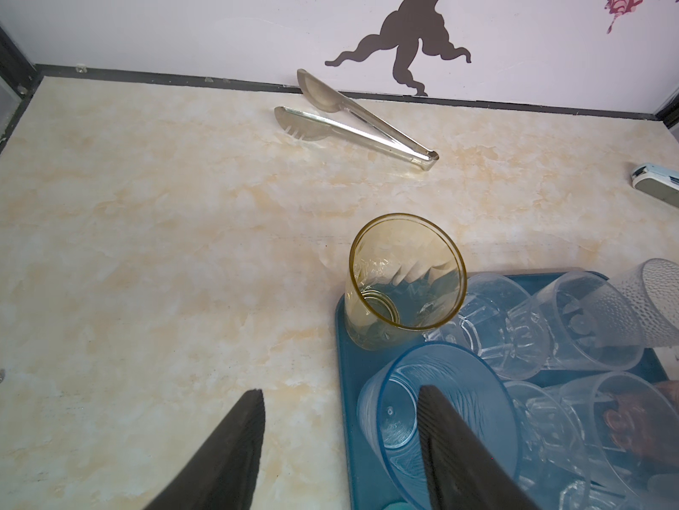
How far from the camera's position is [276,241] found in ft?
1.13

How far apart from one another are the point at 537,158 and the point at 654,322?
0.29m

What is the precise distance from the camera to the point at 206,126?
40.1cm

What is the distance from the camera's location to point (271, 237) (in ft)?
1.14

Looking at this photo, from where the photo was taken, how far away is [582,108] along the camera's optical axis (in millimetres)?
581

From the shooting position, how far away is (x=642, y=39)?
48.0 centimetres

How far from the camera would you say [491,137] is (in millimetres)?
470

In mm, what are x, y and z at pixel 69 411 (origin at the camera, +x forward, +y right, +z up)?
(254, -238, -128)

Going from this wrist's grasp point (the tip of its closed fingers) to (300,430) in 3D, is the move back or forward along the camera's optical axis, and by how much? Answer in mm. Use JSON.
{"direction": "forward", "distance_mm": 176}

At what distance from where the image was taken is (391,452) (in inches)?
10.73

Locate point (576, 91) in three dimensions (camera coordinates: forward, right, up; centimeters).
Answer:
(54.8, 46.2, 29.9)

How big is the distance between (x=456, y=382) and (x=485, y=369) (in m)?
0.03

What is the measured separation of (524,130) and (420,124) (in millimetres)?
189

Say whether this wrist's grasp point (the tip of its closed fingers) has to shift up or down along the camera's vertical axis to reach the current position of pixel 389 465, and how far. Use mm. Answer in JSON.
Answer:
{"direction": "down", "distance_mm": 52}

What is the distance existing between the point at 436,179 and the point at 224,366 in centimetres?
35.7

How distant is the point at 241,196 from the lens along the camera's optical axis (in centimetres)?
36.4

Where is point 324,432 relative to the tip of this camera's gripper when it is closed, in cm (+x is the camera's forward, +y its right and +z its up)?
(17.8, -1.4, -10.9)

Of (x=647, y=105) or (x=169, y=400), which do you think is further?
(x=647, y=105)

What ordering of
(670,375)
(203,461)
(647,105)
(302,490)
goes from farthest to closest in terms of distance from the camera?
(647,105), (670,375), (302,490), (203,461)

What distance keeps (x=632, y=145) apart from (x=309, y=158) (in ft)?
1.92

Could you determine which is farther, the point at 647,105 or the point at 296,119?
the point at 647,105

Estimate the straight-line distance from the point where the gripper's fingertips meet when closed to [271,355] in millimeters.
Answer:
215

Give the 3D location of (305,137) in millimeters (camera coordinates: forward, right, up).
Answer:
(413, -50, 163)

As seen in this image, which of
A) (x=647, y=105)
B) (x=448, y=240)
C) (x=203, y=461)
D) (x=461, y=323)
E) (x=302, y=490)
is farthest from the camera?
(x=647, y=105)

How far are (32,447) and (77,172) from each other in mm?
275

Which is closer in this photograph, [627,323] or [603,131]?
[627,323]

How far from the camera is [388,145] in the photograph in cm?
41.1
